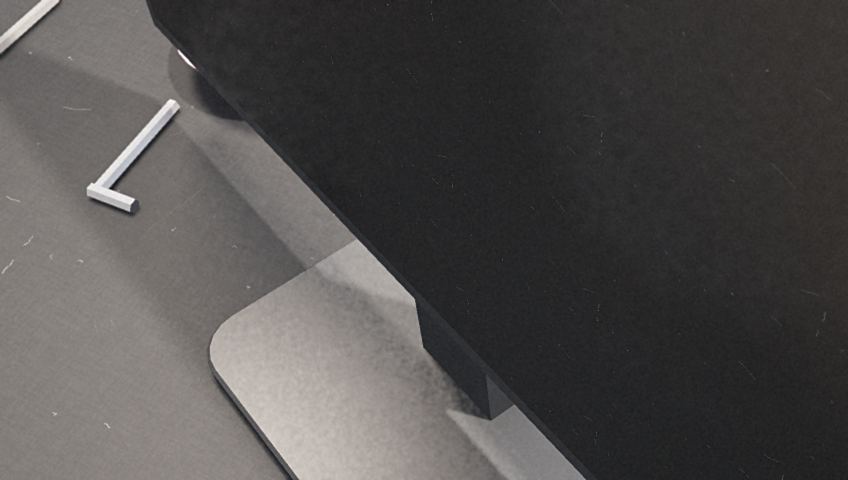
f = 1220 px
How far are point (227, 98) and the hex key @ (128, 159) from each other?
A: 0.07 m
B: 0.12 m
B
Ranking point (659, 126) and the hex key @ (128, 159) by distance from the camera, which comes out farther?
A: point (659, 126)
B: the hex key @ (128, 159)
B
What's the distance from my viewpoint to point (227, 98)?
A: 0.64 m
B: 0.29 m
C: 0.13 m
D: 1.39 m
A
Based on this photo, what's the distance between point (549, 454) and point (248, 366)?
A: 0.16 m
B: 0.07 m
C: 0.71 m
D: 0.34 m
A
